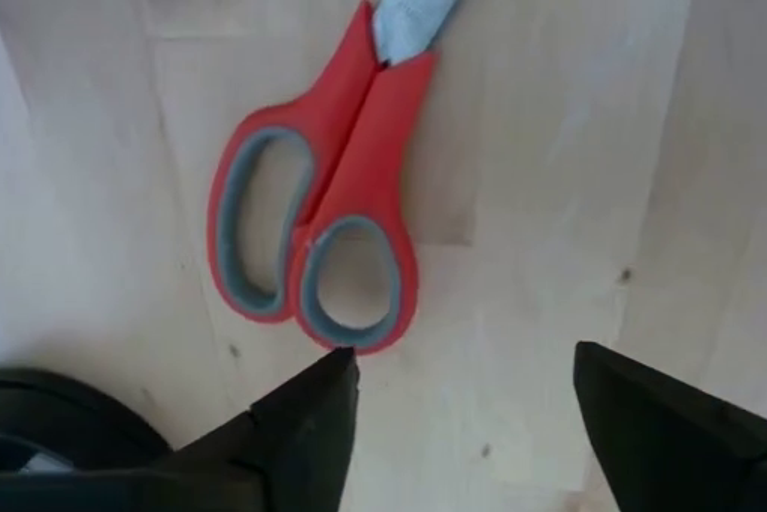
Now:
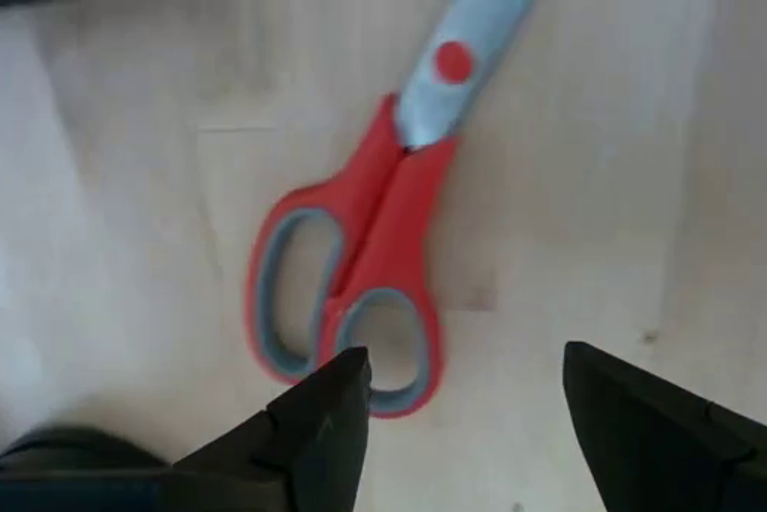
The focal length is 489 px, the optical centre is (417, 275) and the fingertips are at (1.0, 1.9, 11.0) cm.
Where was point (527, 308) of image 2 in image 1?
[503, 243]
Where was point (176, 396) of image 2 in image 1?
[137, 338]
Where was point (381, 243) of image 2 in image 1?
[352, 167]
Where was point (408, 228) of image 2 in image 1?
[382, 151]
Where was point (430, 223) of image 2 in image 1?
[405, 149]
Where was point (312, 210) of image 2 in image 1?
[280, 129]
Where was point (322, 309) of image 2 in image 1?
[290, 239]
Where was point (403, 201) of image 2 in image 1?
[378, 121]
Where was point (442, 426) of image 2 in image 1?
[414, 364]
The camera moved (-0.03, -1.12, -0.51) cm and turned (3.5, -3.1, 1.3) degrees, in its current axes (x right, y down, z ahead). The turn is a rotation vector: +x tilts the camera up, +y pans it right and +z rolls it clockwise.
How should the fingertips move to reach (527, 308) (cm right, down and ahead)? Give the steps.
Same point in image 1: (503, 243)
Lens distortion: small
With the camera's turn undone = (503, 243) rotated by (-3.5, 3.1, -1.3) degrees = (530, 270)
Disparity in y = 270 − 308 = -38 px
Pixels from centre = 270 − 275 = -5 px
Depth = (focal length × move down − pixels from centre × move ahead) ÷ disparity = (489 × (-1.12) − (-5) × (-0.51)) ÷ (-38) = (-547.68 − 2.55) ÷ (-38) = -550.23 ÷ (-38) = 14.5 cm
Right of the camera = (x − centre x) × depth ÷ focal length = (527 − 417) × 14.5 ÷ 489 = 3.3 cm
Down from the camera = (y − centre y) × depth ÷ focal length = (308 − 275) × 14.5 ÷ 489 = 1.0 cm
Offset = (right, down, depth) − fingertips = (3.3, 1.0, 14.5) − (1.0, 1.9, 11.0) = (2.3, -0.9, 3.5) cm
Would closing now pinch that exact spot? no
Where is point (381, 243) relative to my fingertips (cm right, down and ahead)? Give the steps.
Same point in image 1: (352, 167)
Lens distortion: small
With the camera's turn undone = (352, 167) rotated by (-3.5, 3.1, -1.3) degrees = (377, 200)
Disparity in y = 200 − 243 = -43 px
Pixels from centre = 200 − 275 = -75 px
Depth = (focal length × move down − pixels from centre × move ahead) ÷ disparity = (489 × (-1.12) − (-75) × (-0.51)) ÷ (-43) = (-547.68 − 38.25) ÷ (-43) = -585.93 ÷ (-43) = 13.6 cm
Right of the camera = (x − centre x) × depth ÷ focal length = (381 − 417) × 13.6 ÷ 489 = -1.0 cm
Down from the camera = (y − centre y) × depth ÷ focal length = (243 − 275) × 13.6 ÷ 489 = -0.9 cm
Offset = (right, down, depth) − fingertips = (-1.0, -0.9, 13.6) − (1.0, 1.9, 11.0) = (-2.0, -2.8, 2.6) cm
Would closing now pinch that exact spot? no
